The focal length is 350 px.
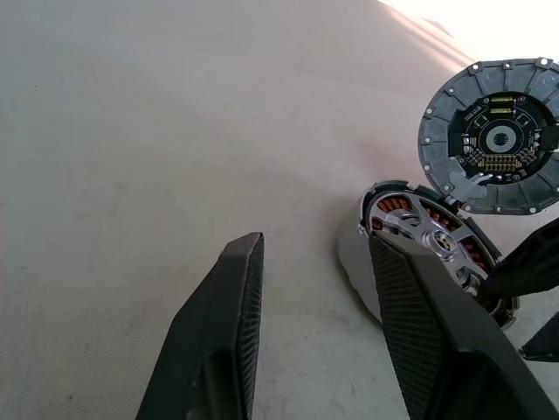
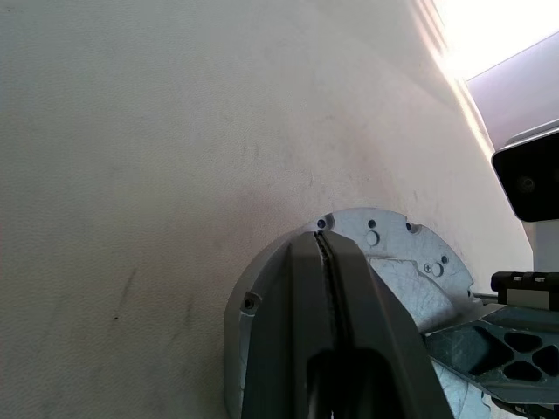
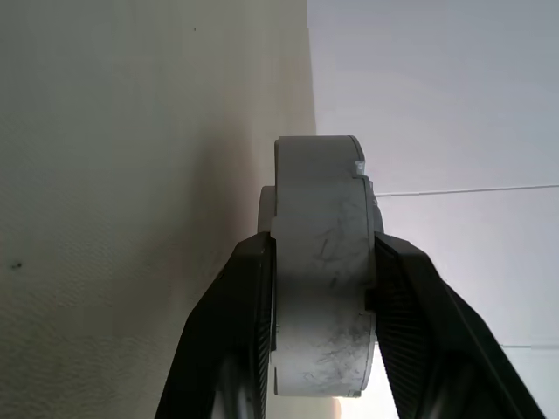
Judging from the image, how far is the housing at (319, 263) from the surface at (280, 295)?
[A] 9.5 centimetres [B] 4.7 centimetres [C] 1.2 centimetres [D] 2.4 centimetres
[C] 1.2 centimetres
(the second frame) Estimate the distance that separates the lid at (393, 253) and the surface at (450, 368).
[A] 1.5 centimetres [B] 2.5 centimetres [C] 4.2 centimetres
[C] 4.2 centimetres
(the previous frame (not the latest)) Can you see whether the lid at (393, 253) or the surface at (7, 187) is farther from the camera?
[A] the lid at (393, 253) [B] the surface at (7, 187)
[A] the lid at (393, 253)
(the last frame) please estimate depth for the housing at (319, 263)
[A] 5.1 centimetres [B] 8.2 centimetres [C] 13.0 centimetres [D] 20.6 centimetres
[B] 8.2 centimetres
